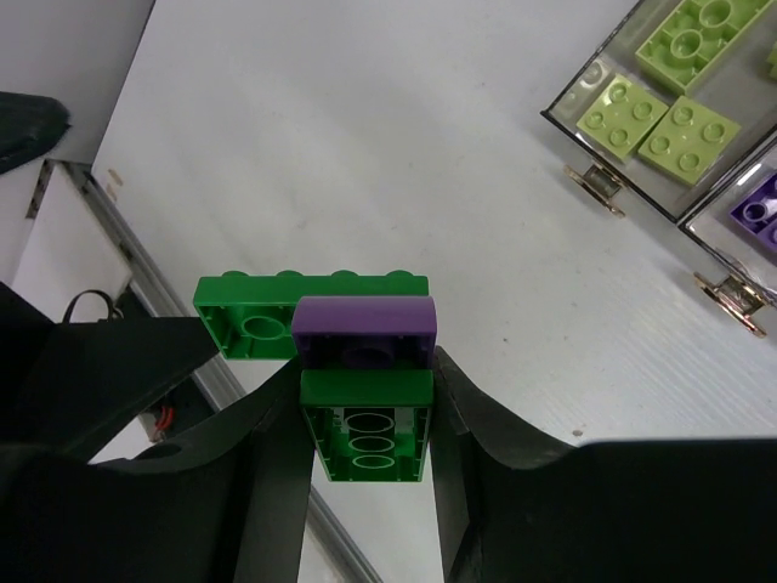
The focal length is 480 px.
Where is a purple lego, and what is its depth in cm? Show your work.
Location: (366, 333)
Edges: (291, 332), (435, 332)
Size in pixels = 435 - 291 = 144 px
Real size ~ 3.2 cm
Distance from the camera = focal length * real size / size in pixels = 480 * 3.2 / 144 = 10.7 cm
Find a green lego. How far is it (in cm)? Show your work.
Location: (624, 114)
Edges: (599, 97), (645, 135)
Size in pixels = sqrt((645 - 599)**2 + (135 - 97)**2) = 60 px
Real size ~ 3.1 cm
Distance from the camera = focal length * real size / size in pixels = 480 * 3.1 / 60 = 24.8 cm
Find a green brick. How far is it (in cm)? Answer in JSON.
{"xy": [368, 418], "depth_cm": 13.0}
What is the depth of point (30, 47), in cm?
49.1
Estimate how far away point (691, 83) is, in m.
0.226
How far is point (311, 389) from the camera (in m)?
0.117
